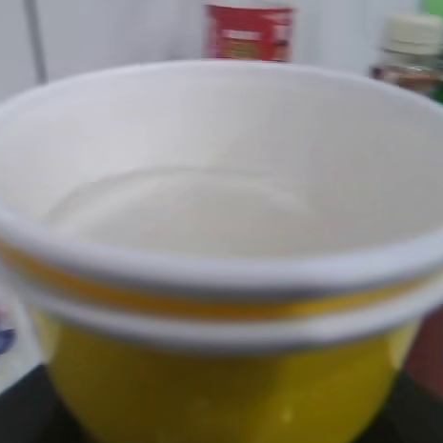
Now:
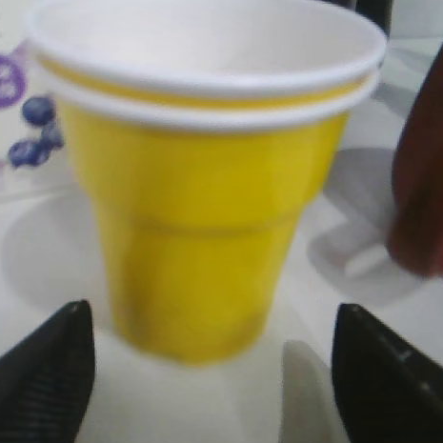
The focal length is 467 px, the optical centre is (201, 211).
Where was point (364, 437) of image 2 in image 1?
out of view
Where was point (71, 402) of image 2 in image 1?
out of view
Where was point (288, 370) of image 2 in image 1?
out of view
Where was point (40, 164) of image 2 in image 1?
out of view
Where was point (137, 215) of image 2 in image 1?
out of view
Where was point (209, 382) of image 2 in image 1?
out of view
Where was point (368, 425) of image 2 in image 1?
out of view
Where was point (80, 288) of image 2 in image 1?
out of view
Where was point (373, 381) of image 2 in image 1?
out of view
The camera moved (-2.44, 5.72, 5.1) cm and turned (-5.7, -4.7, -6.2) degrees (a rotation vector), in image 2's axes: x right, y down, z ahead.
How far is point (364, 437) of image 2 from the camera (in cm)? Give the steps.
In image 1: out of view, so can't triangulate
Depth ~ 9.3 cm
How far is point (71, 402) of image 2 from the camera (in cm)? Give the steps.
In image 1: out of view, so can't triangulate
Depth ~ 9.8 cm
